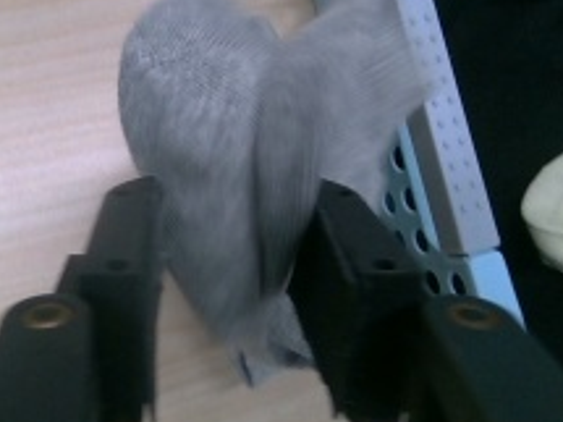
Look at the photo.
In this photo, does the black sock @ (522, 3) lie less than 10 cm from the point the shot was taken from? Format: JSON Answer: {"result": false}
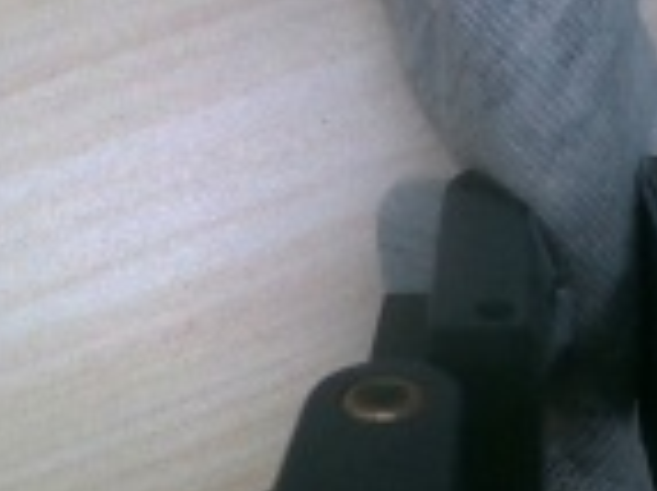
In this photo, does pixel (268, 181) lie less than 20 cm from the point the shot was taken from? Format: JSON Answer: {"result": true}
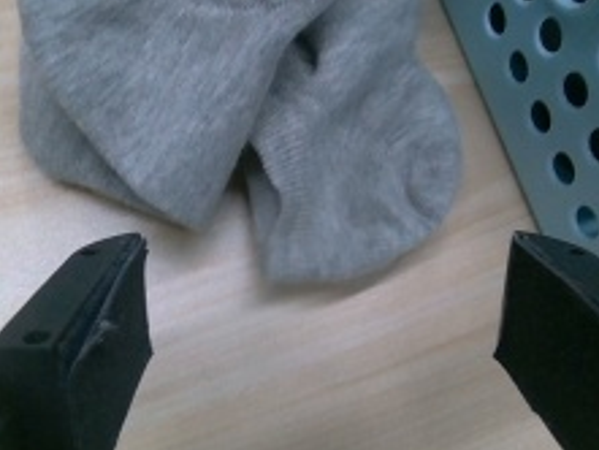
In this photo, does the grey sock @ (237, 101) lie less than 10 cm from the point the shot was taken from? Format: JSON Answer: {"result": false}
